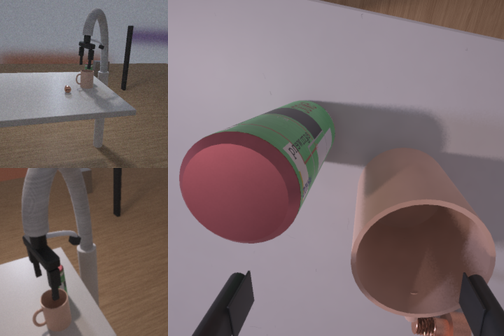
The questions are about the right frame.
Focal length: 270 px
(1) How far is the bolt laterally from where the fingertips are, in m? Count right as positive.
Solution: 0.089
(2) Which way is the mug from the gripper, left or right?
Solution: right
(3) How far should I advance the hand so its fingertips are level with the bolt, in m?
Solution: 0.099
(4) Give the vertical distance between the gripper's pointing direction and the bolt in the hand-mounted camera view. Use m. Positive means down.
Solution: 0.139
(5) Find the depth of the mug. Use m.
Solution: 0.243
